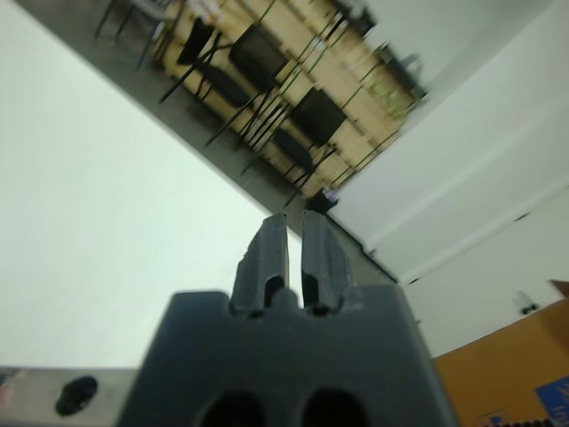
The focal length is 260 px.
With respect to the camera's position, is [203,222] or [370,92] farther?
[370,92]

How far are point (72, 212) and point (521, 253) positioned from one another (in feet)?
9.19

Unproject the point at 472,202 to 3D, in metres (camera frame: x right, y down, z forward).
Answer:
(1.664, -0.242, 2.445)

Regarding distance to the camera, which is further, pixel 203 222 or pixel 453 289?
pixel 453 289

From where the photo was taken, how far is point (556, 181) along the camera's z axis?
2.20 m

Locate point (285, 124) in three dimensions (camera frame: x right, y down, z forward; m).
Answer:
(-0.073, -0.998, 2.543)

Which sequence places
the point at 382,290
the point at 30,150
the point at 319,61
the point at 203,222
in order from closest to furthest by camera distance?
the point at 382,290 → the point at 30,150 → the point at 203,222 → the point at 319,61

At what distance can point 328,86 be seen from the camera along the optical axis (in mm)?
2487

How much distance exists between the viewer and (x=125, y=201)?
32.1 centimetres

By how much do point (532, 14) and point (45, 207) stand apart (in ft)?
10.04

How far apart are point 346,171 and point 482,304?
1684 mm

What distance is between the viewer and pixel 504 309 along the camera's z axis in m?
1.98

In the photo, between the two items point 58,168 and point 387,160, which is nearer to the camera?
point 58,168

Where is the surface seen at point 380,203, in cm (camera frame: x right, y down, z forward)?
(88.7, -25.5, 267.1)

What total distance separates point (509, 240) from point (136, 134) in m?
2.82

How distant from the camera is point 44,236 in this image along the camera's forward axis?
0.24 m

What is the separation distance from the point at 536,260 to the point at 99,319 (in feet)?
8.90

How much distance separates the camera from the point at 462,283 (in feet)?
7.77

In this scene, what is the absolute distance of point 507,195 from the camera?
2338 millimetres

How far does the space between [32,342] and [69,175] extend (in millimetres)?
186

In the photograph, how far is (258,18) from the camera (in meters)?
2.43

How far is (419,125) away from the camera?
232.7cm

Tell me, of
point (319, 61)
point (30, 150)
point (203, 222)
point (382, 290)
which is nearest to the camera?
point (382, 290)
